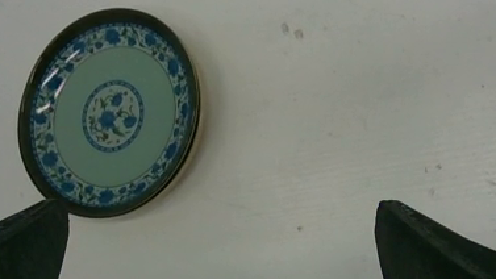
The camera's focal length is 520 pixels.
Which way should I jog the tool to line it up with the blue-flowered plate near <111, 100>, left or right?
Left.

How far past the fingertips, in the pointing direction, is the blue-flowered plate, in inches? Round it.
8in.

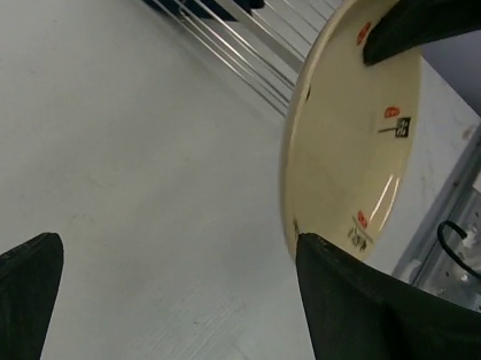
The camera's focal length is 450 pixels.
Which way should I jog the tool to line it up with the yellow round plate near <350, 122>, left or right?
Right.

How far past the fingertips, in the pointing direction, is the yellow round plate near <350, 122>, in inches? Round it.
4in.

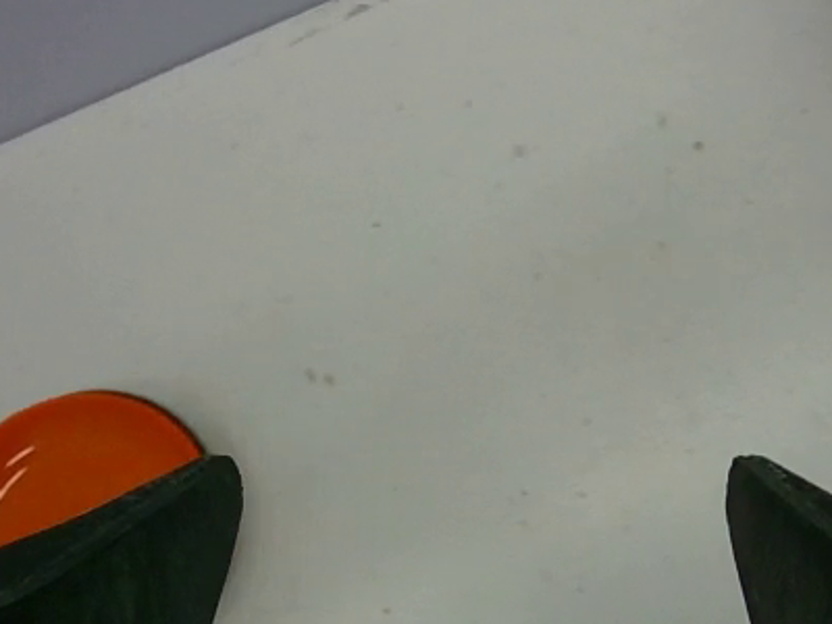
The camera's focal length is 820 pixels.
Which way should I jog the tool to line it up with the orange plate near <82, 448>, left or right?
Left.

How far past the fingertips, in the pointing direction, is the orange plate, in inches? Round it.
7in.

